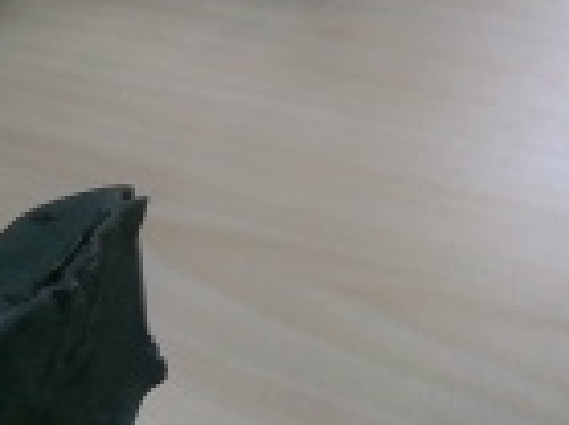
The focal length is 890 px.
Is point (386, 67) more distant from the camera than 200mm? Yes.
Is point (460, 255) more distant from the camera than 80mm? Yes.
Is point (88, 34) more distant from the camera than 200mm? Yes.
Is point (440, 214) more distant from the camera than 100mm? Yes.
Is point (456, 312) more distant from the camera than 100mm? Yes.
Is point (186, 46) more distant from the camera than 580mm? No.
